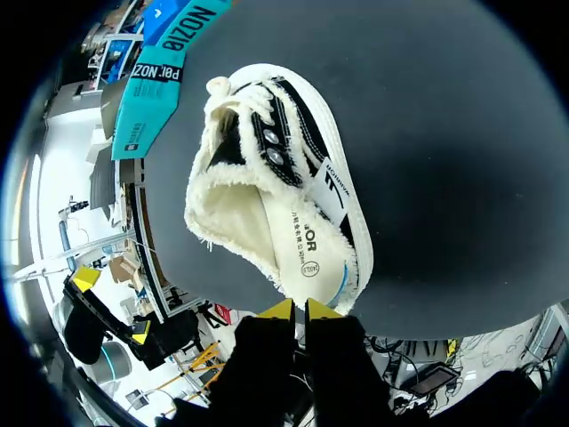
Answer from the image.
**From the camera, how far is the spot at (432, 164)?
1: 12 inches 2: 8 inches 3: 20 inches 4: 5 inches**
4

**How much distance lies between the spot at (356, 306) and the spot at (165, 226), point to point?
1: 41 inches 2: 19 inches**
2

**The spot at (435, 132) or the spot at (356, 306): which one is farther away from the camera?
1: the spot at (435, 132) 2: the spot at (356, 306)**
2

